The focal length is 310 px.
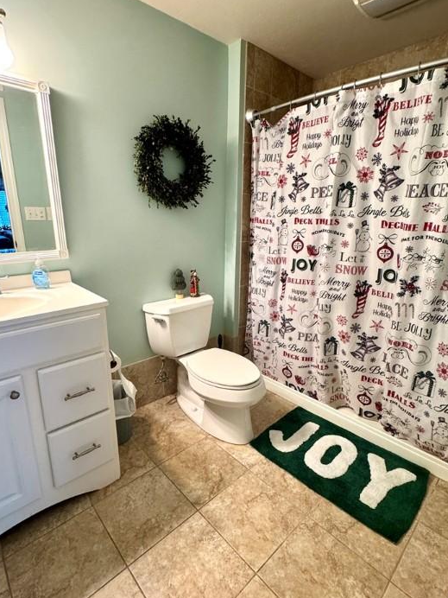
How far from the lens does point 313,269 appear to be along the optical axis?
1.83 meters

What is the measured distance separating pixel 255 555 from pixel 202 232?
1.69 meters

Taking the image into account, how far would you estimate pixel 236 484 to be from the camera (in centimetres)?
146

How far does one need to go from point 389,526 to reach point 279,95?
2.50 m

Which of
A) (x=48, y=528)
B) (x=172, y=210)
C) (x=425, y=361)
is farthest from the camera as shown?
(x=172, y=210)

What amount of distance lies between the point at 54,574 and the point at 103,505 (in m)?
0.27

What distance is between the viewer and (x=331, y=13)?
158 centimetres

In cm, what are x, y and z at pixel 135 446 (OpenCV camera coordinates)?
(-48, 80, 166)

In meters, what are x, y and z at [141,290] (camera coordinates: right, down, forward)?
(-0.50, -0.05, 1.84)

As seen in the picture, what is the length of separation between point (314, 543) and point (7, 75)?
2233mm

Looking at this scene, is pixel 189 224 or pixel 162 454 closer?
pixel 162 454

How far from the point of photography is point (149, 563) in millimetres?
1119

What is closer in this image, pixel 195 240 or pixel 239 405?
pixel 239 405

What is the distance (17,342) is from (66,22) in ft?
4.62

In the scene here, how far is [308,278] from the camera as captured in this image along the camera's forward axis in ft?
6.12

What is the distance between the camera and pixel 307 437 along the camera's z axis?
1.77m

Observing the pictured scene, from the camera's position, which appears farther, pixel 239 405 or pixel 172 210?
pixel 172 210

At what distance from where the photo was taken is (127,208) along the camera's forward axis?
1685 mm

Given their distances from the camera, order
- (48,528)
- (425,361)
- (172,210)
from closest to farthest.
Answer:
(48,528), (425,361), (172,210)

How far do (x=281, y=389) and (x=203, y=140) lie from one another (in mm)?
1717

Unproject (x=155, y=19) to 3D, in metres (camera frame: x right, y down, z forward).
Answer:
(-0.36, -1.46, 1.59)

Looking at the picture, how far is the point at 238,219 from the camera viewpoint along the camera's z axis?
2.11 metres

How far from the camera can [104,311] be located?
1209mm
